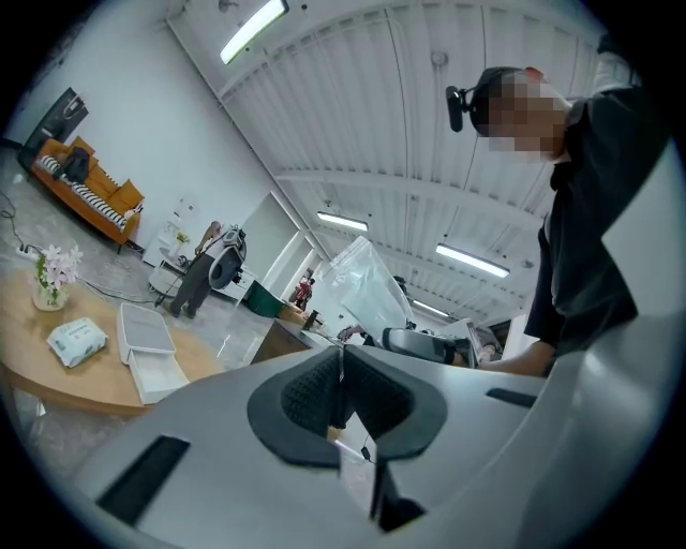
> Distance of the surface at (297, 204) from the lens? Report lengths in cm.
391.1 cm
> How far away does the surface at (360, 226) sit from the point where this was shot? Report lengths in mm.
2937 mm
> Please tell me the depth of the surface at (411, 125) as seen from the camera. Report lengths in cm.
127.7 cm
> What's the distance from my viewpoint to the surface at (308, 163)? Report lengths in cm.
256.6 cm
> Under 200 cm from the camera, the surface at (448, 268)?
Nope
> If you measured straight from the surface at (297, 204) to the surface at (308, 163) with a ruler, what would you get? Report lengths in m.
1.466 m
